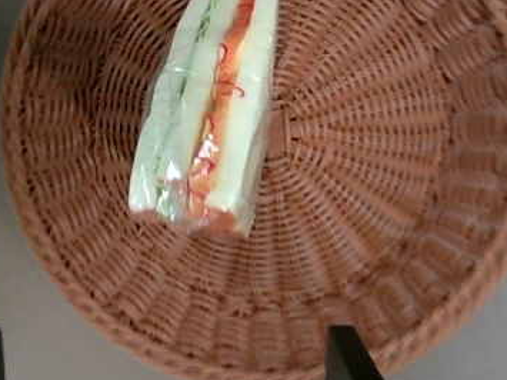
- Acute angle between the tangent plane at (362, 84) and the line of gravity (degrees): 87
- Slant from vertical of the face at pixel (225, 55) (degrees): 48
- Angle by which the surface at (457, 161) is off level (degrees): 54
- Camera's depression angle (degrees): 77
